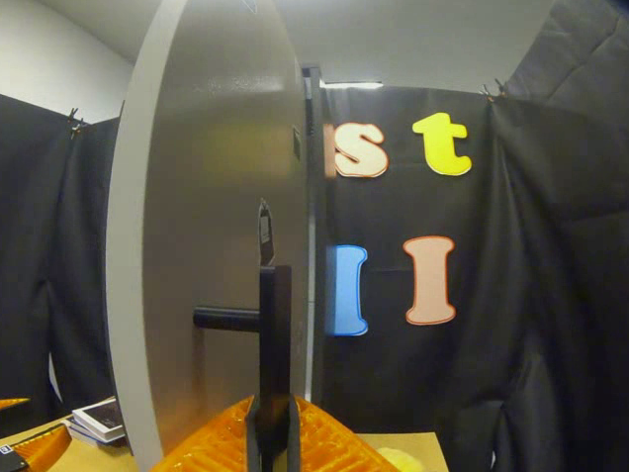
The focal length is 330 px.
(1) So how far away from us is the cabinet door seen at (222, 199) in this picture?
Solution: 152 mm
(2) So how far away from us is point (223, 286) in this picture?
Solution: 147 mm
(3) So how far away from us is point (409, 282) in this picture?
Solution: 820 mm
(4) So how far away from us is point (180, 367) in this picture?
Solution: 104 mm
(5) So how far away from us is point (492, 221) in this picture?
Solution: 831 mm
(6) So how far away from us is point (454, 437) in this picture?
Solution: 681 mm
